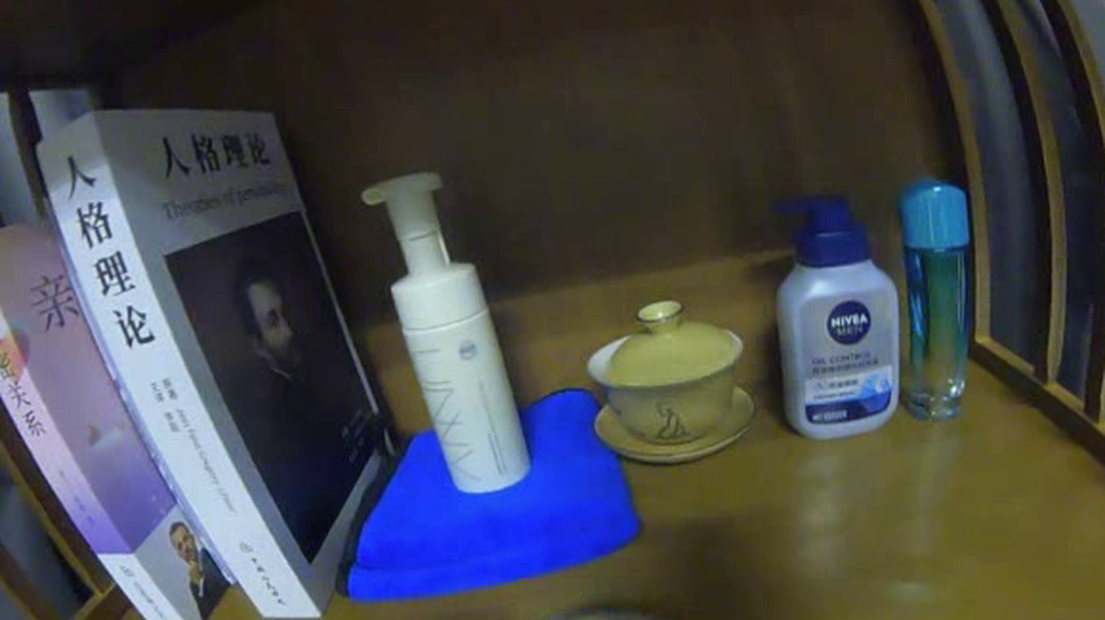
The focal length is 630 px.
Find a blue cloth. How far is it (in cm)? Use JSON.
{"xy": [445, 538], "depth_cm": 27.3}
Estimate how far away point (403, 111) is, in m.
0.33
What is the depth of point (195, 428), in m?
0.23
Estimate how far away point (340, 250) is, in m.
0.38
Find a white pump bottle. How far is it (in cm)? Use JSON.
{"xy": [445, 319], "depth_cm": 28.0}
